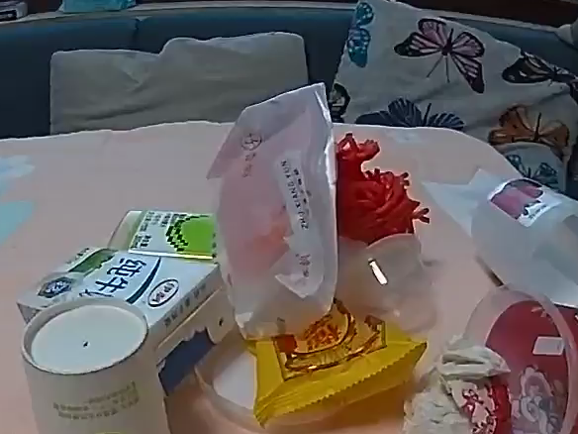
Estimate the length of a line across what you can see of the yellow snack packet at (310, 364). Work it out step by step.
True size ≈ 7.3 cm
Edge pixels: (256, 385), (401, 331)
Size in pixels = sqrt((401 - 256)^2 + (385 - 331)^2) = 155 px
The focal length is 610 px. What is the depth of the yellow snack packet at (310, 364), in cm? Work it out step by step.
Depth = focal length * true size / size in pixels = 610 * 7.3 / 155 = 28.7 cm
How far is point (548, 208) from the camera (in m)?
0.340
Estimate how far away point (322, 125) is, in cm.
28.8
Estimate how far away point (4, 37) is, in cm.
131.2
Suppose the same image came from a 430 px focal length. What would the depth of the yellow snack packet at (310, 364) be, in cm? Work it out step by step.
Depth = focal length * true size / size in pixels = 430 * 7.3 / 155 = 20.3 cm
